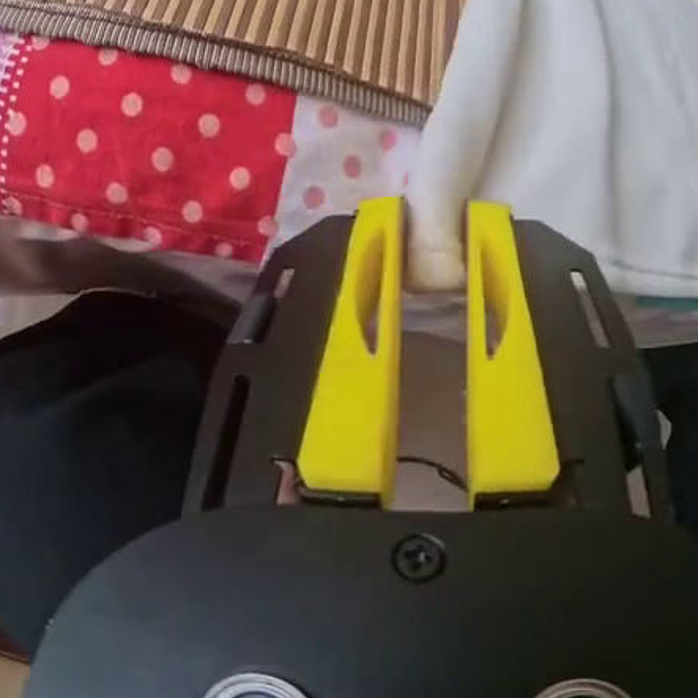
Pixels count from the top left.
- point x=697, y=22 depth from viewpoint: 27.1 cm
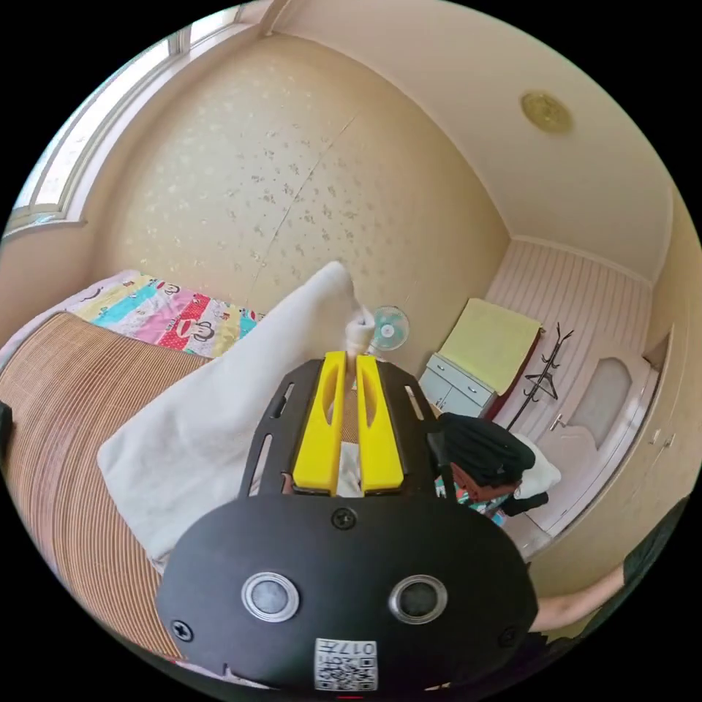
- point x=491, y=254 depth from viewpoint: 248.1 cm
